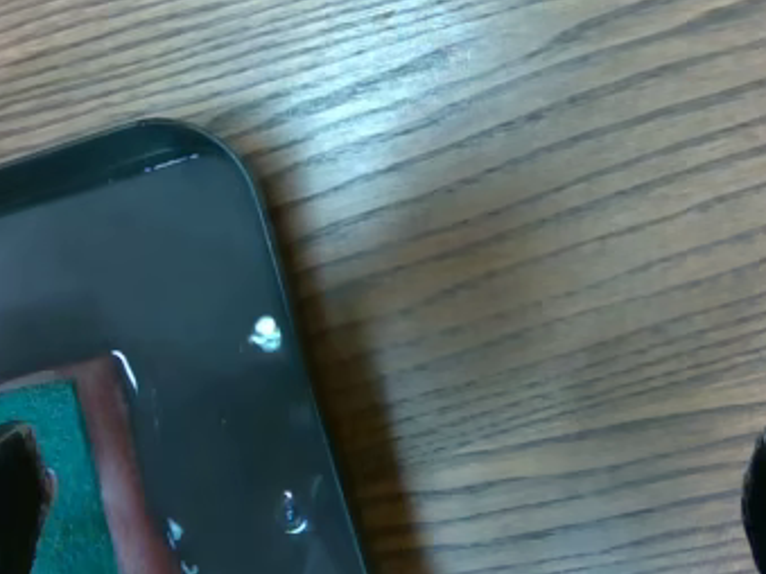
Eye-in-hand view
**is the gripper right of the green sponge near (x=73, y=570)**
yes

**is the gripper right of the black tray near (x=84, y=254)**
yes

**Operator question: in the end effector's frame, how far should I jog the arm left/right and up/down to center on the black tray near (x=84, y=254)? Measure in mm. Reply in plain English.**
It's 93 millimetres left and 37 millimetres down in the gripper's frame.

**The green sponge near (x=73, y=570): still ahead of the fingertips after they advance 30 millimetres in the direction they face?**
yes

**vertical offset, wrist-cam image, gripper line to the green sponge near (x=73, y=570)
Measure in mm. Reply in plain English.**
Just 105 millimetres down.

